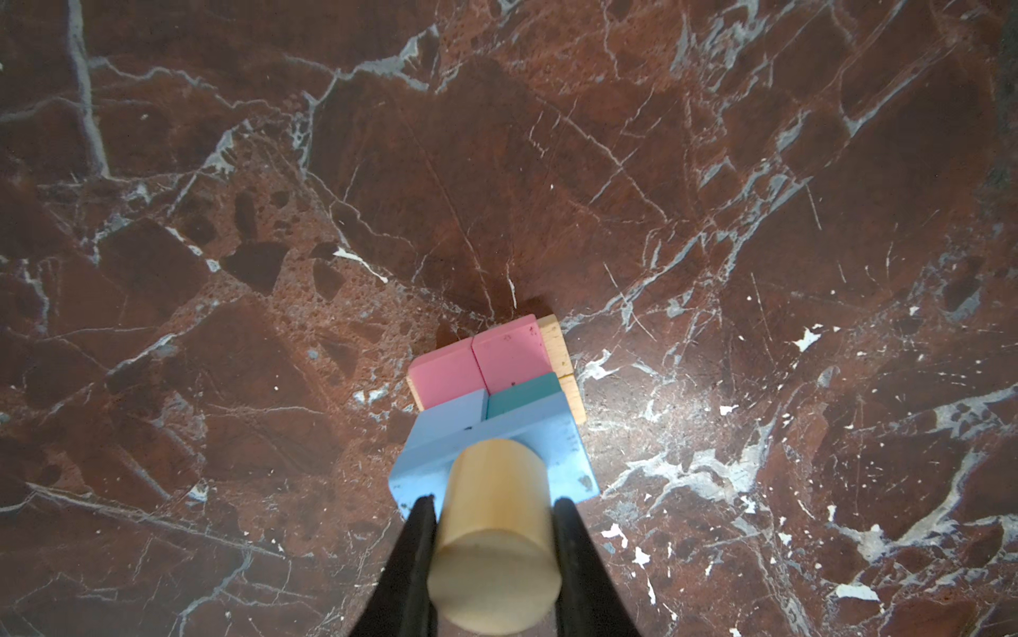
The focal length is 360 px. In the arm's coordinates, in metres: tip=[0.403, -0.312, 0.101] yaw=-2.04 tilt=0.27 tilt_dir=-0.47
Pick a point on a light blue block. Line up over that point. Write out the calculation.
Light blue block: pixel (555, 446)
Spot straight below the gripper: (504, 524)
Error right in the image ≈ 0.015 m
Error up in the image ≈ 0.012 m
Image right, in the arm's axes = (cos(yaw), sin(yaw)) = (cos(-2.04), sin(-2.04)) = (-0.452, -0.892)
Image up, in the arm's axes = (-sin(yaw), cos(yaw)) = (0.892, -0.452)
Move = error right * image right + error up * image up = 0.015 * (-0.452, -0.892) + 0.012 * (0.892, -0.452) = (0.004, -0.019) m
New position = tip + move = (0.403, -0.312) + (0.004, -0.019) = (0.407, -0.331) m
Distance to move = sqrt(0.004^2 + (-0.019)^2) = 0.019 m
Already lined up (within 0.02 m)? 0.019 < 0.02, so yes
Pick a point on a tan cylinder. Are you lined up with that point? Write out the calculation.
Tan cylinder: pixel (496, 540)
Spot straight below the gripper: (504, 524)
Error right in the image ≈ -0.001 m
Error up in the image ≈ 0.009 m (as if seen from straight overhead; perspective puts the point's pixel below the landing spot)
Image right, in the arm's axes = (cos(yaw), sin(yaw)) = (cos(-2.04), sin(-2.04)) = (-0.452, -0.892)
Image up, in the arm's axes = (-sin(yaw), cos(yaw)) = (0.892, -0.452)
Move = error right * image right + error up * image up = -0.001 * (-0.452, -0.892) + 0.009 * (0.892, -0.452) = (0.008, -0.003) m
New position = tip + move = (0.403, -0.312) + (0.008, -0.003) = (0.411, -0.315) m
Distance to move = sqrt(0.008^2 + (-0.003)^2) = 0.009 m
Lined up (within 0.02 m)? 0.009 < 0.02, so yes
